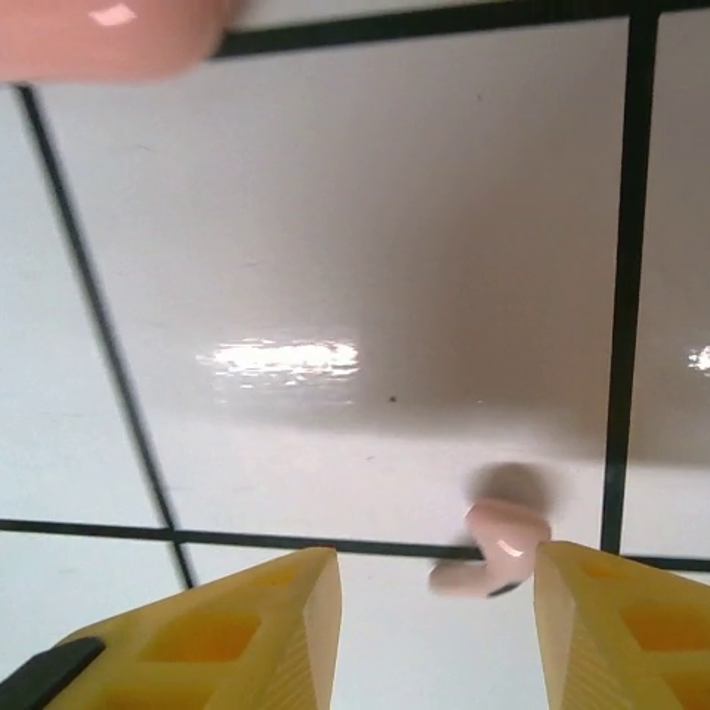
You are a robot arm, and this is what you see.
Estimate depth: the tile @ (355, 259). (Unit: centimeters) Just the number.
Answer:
10.1
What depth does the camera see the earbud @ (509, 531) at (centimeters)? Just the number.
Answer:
11.1
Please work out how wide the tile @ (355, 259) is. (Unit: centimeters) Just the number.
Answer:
9.3
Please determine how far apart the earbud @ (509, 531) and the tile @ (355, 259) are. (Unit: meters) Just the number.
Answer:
0.058
